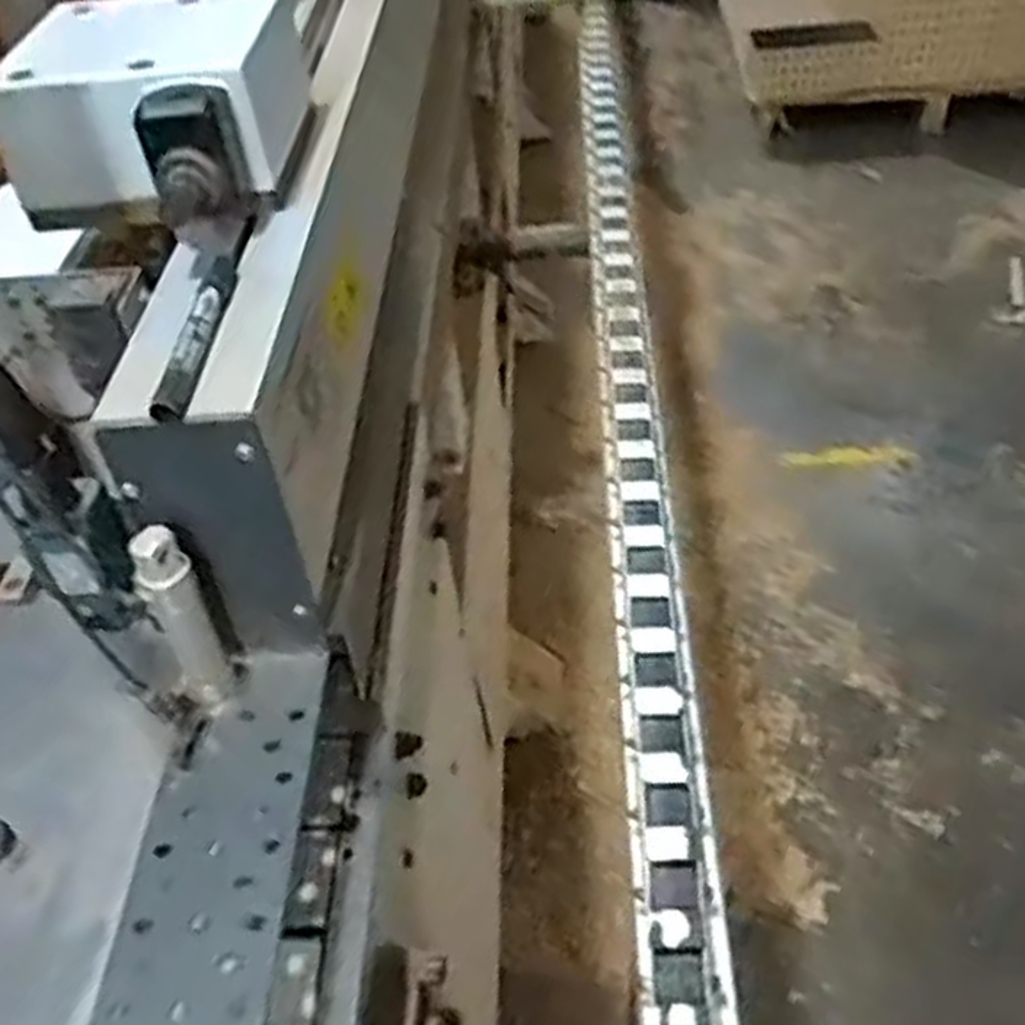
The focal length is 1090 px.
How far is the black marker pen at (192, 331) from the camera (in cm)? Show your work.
Opposite edges: (230, 258), (161, 422)
True size across the line of sight ≈ 9.2 cm
Apparent size = √((230 − 161)² + (422 − 258)²) = 178 px
Depth = focal length × true size ÷ apparent size = 1090 × 9.2 ÷ 178 = 56.3 cm
